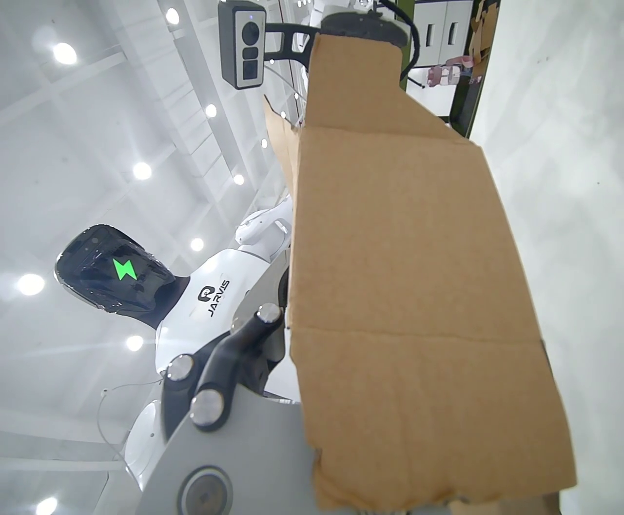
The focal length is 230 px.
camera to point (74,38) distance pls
The camera is 2891 mm from point (74,38).
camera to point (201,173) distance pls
The camera is 4807 mm from point (201,173).
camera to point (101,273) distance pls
The camera is 449 mm from point (101,273).
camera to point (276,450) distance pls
The camera is 49 mm from point (276,450).
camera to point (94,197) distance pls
The camera is 3419 mm from point (94,197).
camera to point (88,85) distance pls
The camera is 3208 mm from point (88,85).
